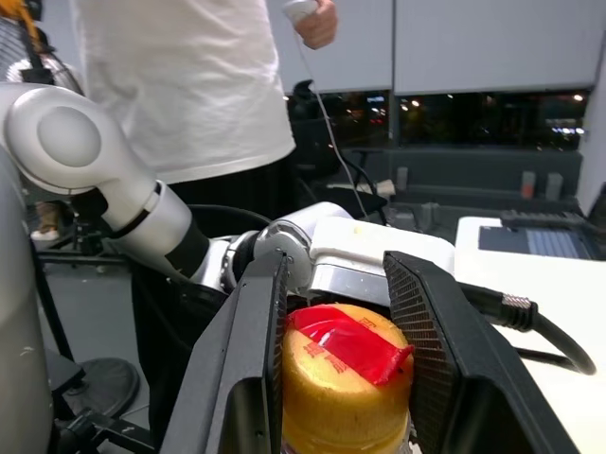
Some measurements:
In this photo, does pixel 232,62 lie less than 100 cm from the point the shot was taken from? yes
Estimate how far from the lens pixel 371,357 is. Estimated at 7.7 cm.
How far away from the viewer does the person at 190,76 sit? 63.1 cm from the camera.
